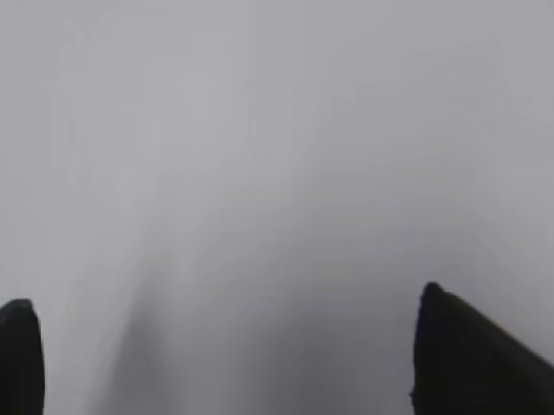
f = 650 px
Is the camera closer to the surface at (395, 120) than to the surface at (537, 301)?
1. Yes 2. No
2

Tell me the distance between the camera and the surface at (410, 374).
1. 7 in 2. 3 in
1

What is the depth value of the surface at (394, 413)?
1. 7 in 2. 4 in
1

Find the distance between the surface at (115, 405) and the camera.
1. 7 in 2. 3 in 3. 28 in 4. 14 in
1

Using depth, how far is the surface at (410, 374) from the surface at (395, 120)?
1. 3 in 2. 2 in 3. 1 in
1

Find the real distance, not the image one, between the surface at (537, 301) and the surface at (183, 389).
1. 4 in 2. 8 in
1

